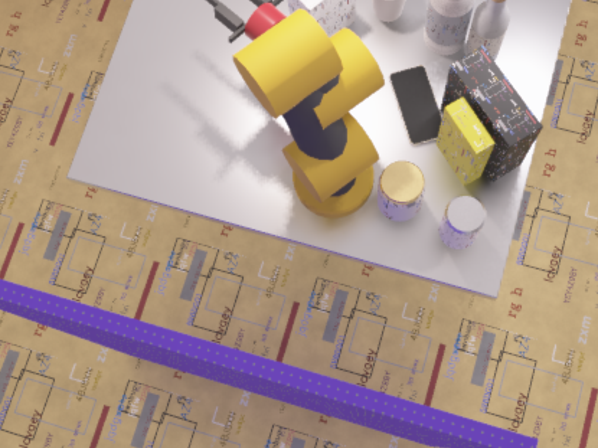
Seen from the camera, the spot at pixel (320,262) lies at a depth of two hundred thirty-four centimetres.
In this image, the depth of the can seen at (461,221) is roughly one hundred forty centimetres.
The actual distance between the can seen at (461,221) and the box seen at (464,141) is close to thirteen centimetres.
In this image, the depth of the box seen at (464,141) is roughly one hundred thirty-eight centimetres.
